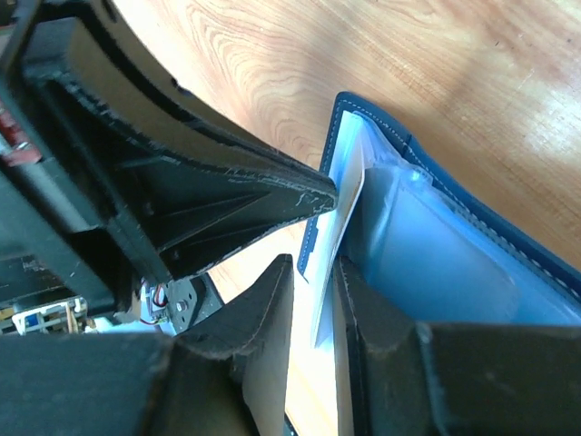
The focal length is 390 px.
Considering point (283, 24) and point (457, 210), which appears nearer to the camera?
point (457, 210)

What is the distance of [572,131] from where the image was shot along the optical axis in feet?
0.35

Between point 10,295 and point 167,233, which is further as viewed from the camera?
point 10,295

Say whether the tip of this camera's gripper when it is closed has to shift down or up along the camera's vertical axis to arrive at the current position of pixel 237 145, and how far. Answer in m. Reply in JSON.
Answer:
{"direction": "up", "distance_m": 0.044}

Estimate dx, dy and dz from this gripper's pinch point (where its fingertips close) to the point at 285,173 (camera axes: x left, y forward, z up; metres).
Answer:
(0.004, 0.004, 0.034)

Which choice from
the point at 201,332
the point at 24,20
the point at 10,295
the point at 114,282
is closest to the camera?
the point at 201,332

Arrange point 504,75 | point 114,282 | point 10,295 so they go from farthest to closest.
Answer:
point 10,295
point 114,282
point 504,75

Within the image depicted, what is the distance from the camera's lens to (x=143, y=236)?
135mm

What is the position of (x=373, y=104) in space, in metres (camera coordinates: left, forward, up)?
(-0.035, 0.162, 0.048)

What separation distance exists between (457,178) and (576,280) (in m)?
0.05

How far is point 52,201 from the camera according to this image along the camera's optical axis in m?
0.11

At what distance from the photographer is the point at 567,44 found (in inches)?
4.10

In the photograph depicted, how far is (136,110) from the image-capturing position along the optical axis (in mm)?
110

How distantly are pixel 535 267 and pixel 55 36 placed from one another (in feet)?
0.47

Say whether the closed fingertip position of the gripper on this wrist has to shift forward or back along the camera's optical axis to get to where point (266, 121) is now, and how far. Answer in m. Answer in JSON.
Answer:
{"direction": "forward", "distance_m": 0.077}

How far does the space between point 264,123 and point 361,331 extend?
6.90 inches

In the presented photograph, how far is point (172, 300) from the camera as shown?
39.7 cm

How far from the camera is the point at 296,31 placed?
191 mm

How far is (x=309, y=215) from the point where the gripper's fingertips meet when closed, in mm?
32

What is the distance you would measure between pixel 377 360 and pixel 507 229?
100 mm

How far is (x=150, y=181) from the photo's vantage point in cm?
13.6

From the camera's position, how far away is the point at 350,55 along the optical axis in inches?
6.59

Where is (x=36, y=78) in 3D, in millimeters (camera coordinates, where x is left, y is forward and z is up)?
(56, 88, 31)

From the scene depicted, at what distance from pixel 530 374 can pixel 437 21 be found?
13.5 cm

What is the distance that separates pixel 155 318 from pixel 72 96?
1.222 feet

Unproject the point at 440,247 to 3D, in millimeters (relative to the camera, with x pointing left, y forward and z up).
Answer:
(-52, 133, -10)
